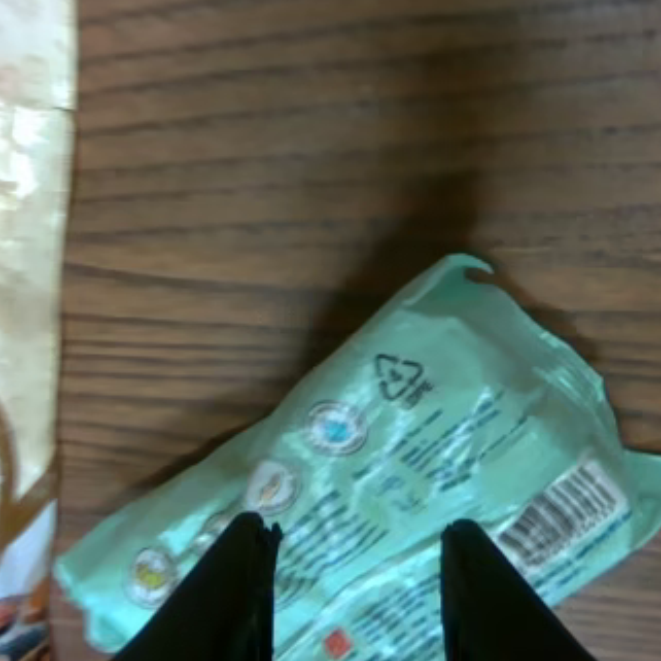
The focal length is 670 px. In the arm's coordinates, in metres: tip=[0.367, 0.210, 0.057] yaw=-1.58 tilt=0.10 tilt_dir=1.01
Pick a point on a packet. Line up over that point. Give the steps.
Packet: at (445, 425)
Spot straight below the gripper: (388, 428)
Offset right in the image ≈ 0.011 m
Offset up in the image ≈ 0.001 m
Image right, in the arm's axes = (cos(yaw), sin(yaw)) = (cos(-1.58), sin(-1.58)) = (-0.009, -1.000)
Image up, in the arm's axes = (-sin(yaw), cos(yaw)) = (1.000, -0.009)
Move = offset right * image right + offset up * image up = 0.011 * (-0.009, -1.000) + 0.001 * (1.000, -0.009) = (0.001, -0.011) m
New position = tip + move = (0.367, 0.210) + (0.001, -0.011) = (0.368, 0.199) m
Length of the move = sqrt(0.001^2 + (-0.011)^2) = 0.011 m
Lined up to begin with (within 0.02 m)? 0.011 < 0.02, so yes
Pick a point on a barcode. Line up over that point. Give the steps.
Barcode: at (581, 501)
Spot straight below the gripper: (388, 428)
Offset right in the image ≈ 0.036 m
Offset up in the image ≈ -0.013 m
Image right, in the arm's axes = (cos(yaw), sin(yaw)) = (cos(-1.58), sin(-1.58)) = (-0.009, -1.000)
Image up, in the arm's axes = (-sin(yaw), cos(yaw)) = (1.000, -0.009)
Move = offset right * image right + offset up * image up = 0.036 * (-0.009, -1.000) + (-0.013) * (1.000, -0.009) = (-0.013, -0.036) m
New position = tip + move = (0.367, 0.210) + (-0.013, -0.036) = (0.354, 0.174) m
Length of the move = sqrt((-0.013)^2 + (-0.036)^2) = 0.038 m
Lined up to begin with (within 0.02 m)? 0.038 >= 0.02, so no
